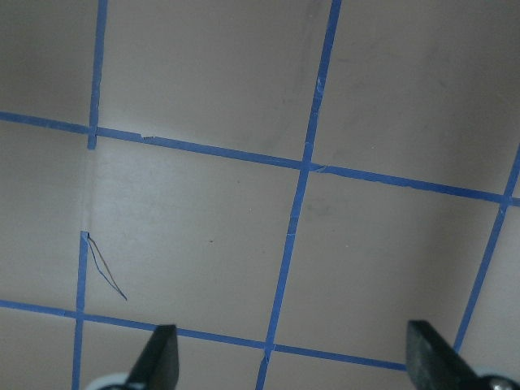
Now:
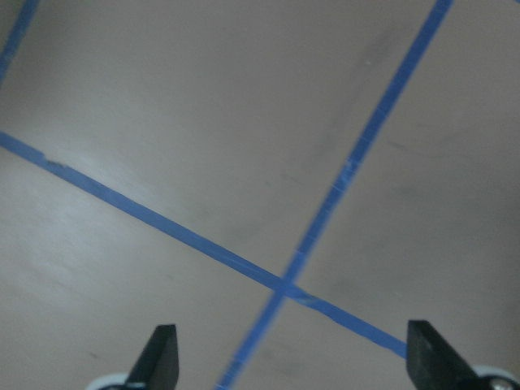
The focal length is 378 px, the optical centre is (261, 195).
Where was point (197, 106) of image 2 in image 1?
[220, 75]
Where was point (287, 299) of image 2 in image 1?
[310, 172]
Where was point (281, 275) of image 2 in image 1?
[301, 159]
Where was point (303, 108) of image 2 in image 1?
[283, 56]
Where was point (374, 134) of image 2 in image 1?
[329, 57]
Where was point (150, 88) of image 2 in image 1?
[190, 74]
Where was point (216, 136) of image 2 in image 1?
[237, 90]
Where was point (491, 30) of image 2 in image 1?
out of view
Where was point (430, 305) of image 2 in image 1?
[392, 148]
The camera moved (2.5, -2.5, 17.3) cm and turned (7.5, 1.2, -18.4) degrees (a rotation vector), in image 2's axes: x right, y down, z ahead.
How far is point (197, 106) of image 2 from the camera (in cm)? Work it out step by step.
In image 1: (220, 75)
Lens distortion: small
With the camera's turn undone = (220, 75) rotated by (-7.5, -1.2, 18.4) degrees = (245, 119)
Parallax in x = 245 - 197 = 48 px
Pixels from centre = 245 - 261 = -16 px
Depth = (focal length * move right - pixels from centre * move ahead) / parallax = (378 * 2.5 - (-16) * 17.3) / 48 = (945 - (-276.8)) / 48 = 1221.8 / 48 = 25.5 cm
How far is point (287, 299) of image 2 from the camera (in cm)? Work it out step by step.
In image 1: (310, 172)
Lens distortion: small
With the camera's turn undone = (310, 172) rotated by (-7.5, -1.2, 18.4) degrees = (299, 236)
Parallax in y = 236 - 299 = -63 px
Pixels from centre = 236 - 195 = 41 px
Depth = (focal length * move down - pixels from centre * move ahead) / parallax = (378 * (-2.5) - 41 * 17.3) / (-63) = (-945 - 709.3) / (-63) = -1654.3 / (-63) = 26.3 cm
